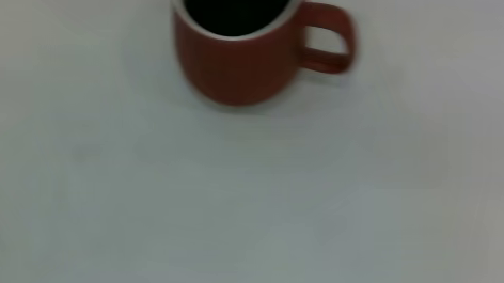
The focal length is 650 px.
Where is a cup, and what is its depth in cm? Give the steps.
Location: (243, 69)
Endpoints: (174, 41), (356, 41)
Apparent size = 356 - 174 = 182 px
Actual size ≈ 12.1 cm
Depth = focal length * actual size / apparent size = 650 * 12.1 / 182 = 43.2 cm
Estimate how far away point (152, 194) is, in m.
0.46
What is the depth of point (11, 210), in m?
0.47
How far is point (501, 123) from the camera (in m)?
0.45
